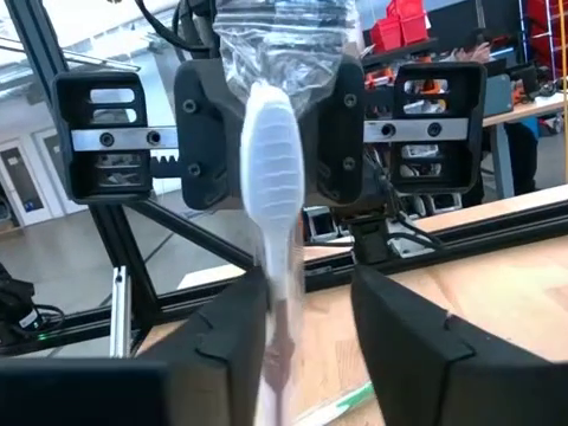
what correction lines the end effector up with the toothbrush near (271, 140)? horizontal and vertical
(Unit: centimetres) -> 1.1 to the left, 4.0 up
